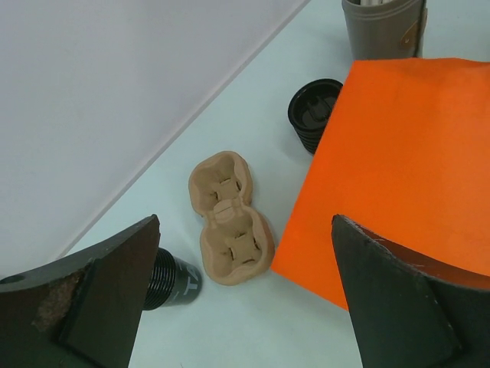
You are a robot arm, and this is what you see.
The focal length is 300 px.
Q: How far does the hand need to go straight ahead to be even with the small black cup seen at <176, 281>? Answer in centimetres.
A: 8.3
Q: Work out how far the gripper fingertips are from the orange bag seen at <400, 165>. Answer in centimetres.
A: 18.9
Q: How much lateral travel brings the tool tip in line with the small black cup seen at <176, 281>? Answer in centimetres. Positive means right.
A: -9.8
